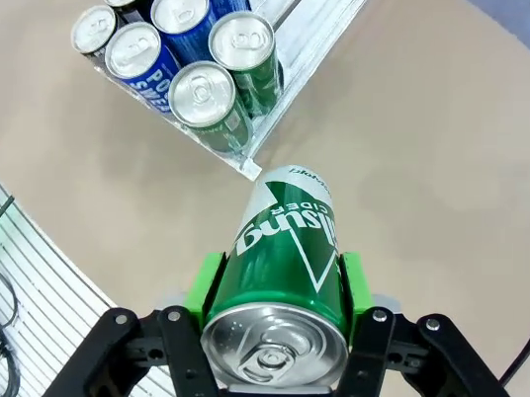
Edge to edge, the green can at <204, 102> spans 5 cm.
The estimated depth of the green can at <204, 102> from the camera is 26 cm.
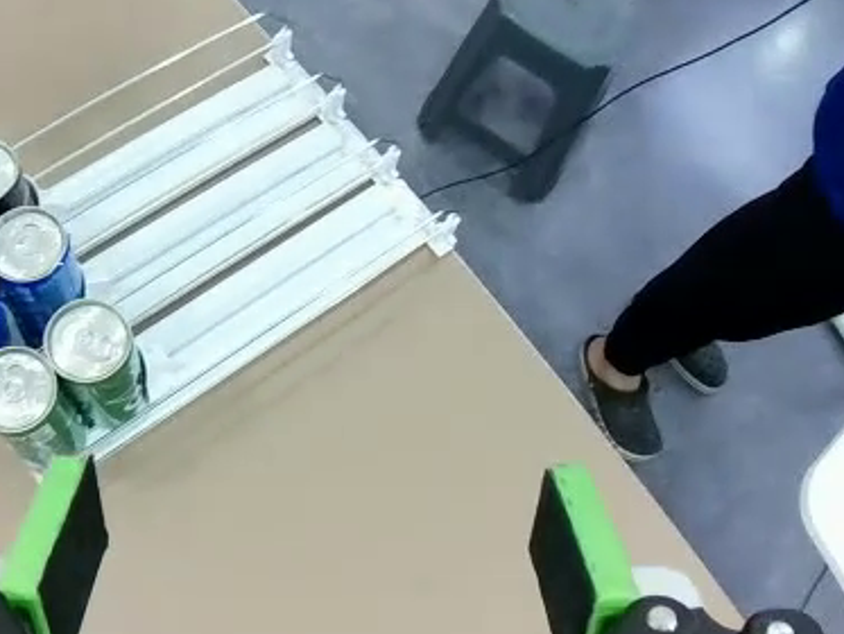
The estimated depth of the green can at <96, 358> from the camera is 46 cm.
